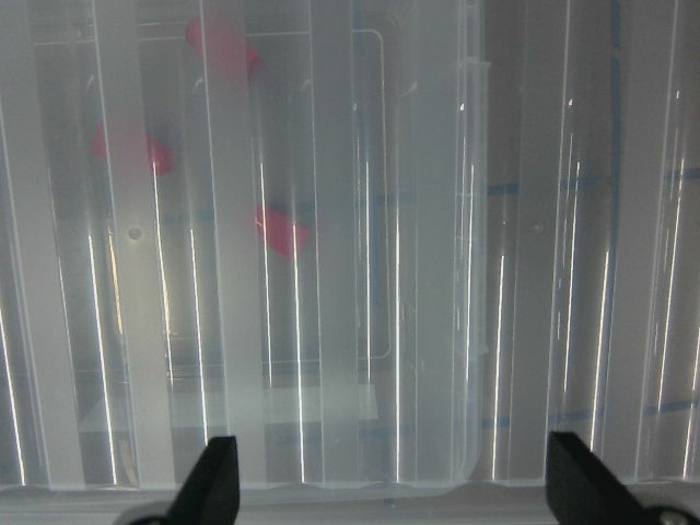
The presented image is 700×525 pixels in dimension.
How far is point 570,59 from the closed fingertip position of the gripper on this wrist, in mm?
250

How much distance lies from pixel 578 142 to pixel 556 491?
0.23 metres

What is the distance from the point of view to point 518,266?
0.32 metres

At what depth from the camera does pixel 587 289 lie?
1.046 feet

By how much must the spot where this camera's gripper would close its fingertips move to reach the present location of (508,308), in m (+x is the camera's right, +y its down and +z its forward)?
(0.085, -0.028, 0.162)

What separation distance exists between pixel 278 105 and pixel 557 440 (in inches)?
9.35

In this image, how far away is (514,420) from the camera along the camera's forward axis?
0.34m

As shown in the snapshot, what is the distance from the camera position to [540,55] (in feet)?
0.97

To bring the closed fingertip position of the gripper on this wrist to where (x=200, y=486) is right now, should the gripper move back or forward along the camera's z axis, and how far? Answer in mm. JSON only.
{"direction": "back", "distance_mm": 43}

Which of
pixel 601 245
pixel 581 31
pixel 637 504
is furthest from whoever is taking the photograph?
pixel 601 245

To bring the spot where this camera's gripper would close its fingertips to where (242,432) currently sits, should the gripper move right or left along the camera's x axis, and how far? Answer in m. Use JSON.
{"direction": "left", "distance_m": 0.086}

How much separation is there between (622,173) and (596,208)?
26 millimetres

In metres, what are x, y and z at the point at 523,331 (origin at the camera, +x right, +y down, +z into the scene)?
(0.107, 0.047, 0.324)

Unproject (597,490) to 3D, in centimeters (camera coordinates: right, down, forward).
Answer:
(5.5, 5.3, 11.4)

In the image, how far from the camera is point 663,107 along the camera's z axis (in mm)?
299

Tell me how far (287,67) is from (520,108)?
140mm

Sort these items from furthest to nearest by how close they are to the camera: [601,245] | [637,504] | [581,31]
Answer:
[601,245], [581,31], [637,504]

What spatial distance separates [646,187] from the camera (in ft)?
1.01

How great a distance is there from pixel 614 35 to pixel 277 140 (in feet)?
0.68

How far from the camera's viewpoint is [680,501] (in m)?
0.35

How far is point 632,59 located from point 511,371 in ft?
0.67

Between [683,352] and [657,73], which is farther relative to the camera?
[683,352]

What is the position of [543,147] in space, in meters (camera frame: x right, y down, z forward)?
(0.112, -0.067, 0.303)

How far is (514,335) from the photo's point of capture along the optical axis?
325mm

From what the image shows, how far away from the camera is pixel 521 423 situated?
337 mm

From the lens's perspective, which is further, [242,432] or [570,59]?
[242,432]

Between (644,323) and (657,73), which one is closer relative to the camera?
(657,73)
